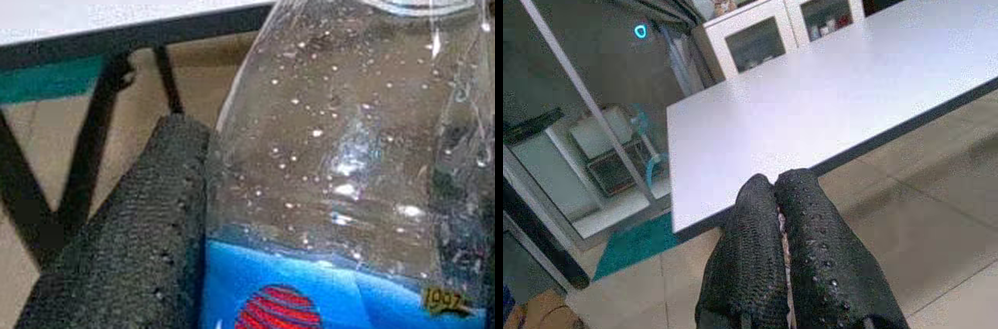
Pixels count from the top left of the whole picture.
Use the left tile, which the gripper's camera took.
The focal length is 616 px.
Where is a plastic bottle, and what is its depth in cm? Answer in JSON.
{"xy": [352, 195], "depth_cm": 6.9}
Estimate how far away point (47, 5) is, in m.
0.37
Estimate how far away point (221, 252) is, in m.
0.07
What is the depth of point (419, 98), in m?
0.07
